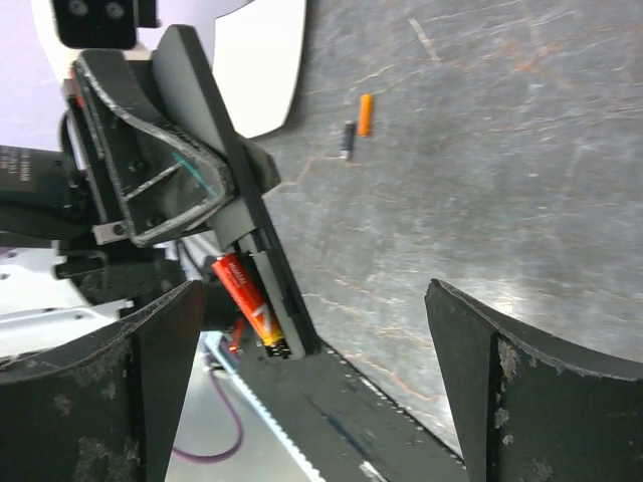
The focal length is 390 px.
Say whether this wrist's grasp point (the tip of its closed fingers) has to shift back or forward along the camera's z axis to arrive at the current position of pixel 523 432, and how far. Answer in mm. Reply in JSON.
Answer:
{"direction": "back", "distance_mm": 69}

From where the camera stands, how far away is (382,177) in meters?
0.386

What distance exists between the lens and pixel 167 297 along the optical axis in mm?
125

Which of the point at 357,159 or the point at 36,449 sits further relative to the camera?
the point at 357,159

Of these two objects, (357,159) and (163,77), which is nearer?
(163,77)

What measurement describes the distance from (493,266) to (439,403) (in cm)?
11.9

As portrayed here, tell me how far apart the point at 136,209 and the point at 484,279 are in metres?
0.250

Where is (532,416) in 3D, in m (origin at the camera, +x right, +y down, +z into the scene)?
(0.043, 0.035, 0.078)

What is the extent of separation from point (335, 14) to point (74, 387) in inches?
19.43

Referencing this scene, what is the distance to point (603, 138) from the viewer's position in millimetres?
261

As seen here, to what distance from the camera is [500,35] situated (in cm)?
31.9

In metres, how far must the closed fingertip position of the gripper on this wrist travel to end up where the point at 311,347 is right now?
0.024

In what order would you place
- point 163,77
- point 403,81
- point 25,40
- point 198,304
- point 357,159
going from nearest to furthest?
point 198,304, point 163,77, point 403,81, point 357,159, point 25,40

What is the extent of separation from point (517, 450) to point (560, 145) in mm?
260

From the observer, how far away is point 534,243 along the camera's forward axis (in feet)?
0.928

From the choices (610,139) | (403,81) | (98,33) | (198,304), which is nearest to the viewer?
(198,304)

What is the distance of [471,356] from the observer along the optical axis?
108 millimetres

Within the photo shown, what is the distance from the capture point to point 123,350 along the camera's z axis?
0.088 meters

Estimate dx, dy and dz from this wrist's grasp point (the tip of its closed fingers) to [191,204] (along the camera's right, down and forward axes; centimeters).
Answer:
(-5.4, -3.5, 2.2)

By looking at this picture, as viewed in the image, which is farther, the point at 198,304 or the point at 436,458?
the point at 436,458

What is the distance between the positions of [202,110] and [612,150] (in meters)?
0.260

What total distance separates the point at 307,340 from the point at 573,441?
0.100m

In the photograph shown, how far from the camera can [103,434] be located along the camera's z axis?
0.080 meters

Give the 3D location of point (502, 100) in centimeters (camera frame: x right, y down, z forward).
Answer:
(14.6, -11.2, 31.1)

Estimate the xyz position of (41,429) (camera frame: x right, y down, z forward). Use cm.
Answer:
(-4.4, 3.0, 6.2)

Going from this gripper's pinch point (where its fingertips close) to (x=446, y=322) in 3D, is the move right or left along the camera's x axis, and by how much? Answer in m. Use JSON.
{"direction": "right", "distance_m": 0.044}

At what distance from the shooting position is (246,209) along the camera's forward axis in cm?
15.5
